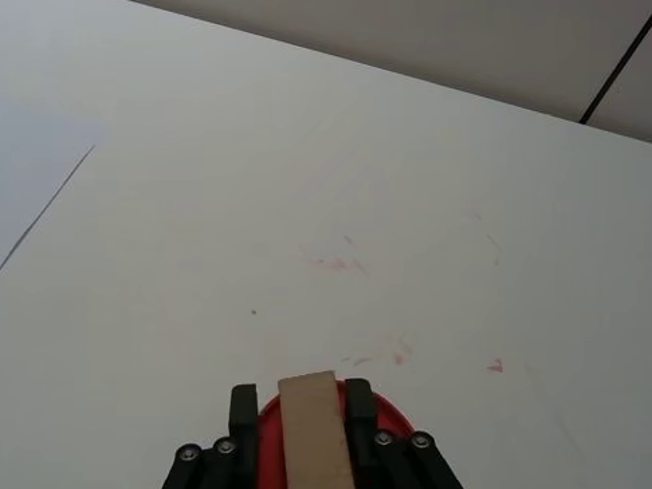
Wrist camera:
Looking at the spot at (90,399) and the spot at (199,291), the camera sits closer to the spot at (90,399).
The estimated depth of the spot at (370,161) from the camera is 308 millimetres.
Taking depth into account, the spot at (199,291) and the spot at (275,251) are 43 millimetres apart.
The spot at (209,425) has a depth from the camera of 202 millimetres.
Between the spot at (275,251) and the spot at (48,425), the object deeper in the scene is the spot at (275,251).
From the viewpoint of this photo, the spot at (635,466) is 233 millimetres away.
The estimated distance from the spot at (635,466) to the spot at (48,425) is 244 millimetres.
